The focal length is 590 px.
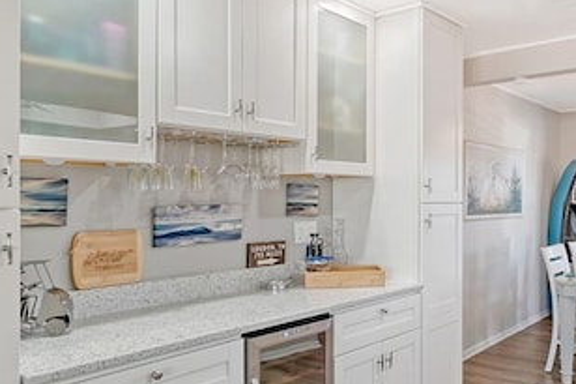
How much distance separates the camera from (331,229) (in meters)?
3.44

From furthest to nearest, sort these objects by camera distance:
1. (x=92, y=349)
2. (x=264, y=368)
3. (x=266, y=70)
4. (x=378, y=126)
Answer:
(x=378, y=126), (x=266, y=70), (x=264, y=368), (x=92, y=349)

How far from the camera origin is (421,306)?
10.4 ft

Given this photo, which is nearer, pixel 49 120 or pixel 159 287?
pixel 49 120

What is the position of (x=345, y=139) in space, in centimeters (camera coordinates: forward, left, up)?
(317, -32, 28)

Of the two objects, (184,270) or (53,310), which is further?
(184,270)

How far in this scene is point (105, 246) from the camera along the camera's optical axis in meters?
2.50

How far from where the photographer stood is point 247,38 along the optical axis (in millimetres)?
2646

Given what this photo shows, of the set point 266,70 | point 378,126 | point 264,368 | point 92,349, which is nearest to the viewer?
point 92,349

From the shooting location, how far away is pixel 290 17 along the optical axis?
285cm

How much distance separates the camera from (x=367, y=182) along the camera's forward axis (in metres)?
3.38

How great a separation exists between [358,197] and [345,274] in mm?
570

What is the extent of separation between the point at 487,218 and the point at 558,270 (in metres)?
0.83

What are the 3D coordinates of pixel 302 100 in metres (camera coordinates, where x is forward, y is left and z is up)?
(2.88, -0.08, 0.44)

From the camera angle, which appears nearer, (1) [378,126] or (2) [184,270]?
(2) [184,270]

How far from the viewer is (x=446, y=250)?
338 cm

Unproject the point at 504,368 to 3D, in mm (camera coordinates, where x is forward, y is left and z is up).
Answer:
(4612, -1754, -1423)

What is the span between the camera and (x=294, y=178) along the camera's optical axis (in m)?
3.27

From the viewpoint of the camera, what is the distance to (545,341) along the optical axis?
17.6 feet

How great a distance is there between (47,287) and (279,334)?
2.85ft

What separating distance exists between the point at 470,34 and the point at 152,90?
7.23 feet

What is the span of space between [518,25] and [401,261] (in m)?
1.58

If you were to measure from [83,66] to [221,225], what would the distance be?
1.04 meters
